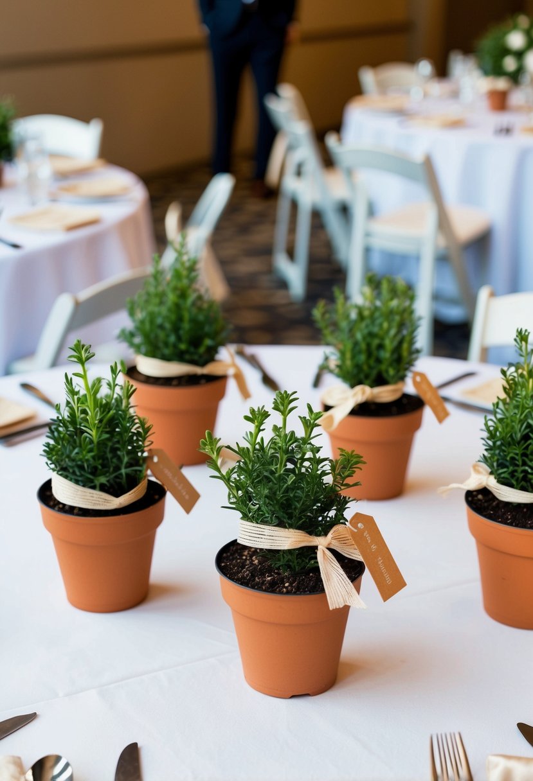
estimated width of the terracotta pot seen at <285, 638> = 12 centimetres.
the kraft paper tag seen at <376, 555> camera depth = 103 centimetres.
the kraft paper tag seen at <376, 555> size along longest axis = 7 centimetres.
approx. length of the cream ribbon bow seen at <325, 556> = 11 centimetres.
